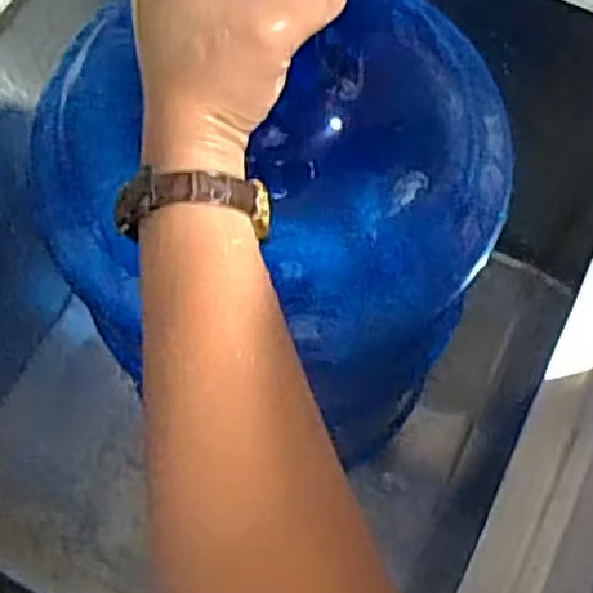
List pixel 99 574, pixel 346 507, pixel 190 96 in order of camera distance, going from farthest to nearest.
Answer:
pixel 99 574
pixel 190 96
pixel 346 507

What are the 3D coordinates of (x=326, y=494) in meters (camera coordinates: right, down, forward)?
(0.010, 0.066, 0.278)

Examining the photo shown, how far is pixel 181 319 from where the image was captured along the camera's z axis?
289 millimetres

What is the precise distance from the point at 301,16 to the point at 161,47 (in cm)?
5.5

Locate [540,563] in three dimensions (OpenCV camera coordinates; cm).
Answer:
(12.3, 13.4, 41.9)

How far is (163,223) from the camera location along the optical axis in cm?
30.6

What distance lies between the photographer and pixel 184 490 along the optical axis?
0.268 m

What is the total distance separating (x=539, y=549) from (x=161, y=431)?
238mm

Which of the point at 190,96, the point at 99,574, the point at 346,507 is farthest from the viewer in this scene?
the point at 99,574

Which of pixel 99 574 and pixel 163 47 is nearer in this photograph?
pixel 163 47

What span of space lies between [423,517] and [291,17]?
56.1 cm

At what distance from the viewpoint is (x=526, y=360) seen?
2.662 feet

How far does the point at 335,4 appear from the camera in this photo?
1.003 feet

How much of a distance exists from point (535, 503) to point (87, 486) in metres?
0.471

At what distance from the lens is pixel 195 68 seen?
0.311 m

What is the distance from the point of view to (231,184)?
319mm

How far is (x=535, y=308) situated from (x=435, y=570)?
27.2cm

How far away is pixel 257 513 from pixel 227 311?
7.1cm

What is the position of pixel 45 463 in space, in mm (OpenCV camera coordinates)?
(-234, 155, 775)

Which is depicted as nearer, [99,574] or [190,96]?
[190,96]

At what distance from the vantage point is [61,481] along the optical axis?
773mm

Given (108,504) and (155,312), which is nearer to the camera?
(155,312)

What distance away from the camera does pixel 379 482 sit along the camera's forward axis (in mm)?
780
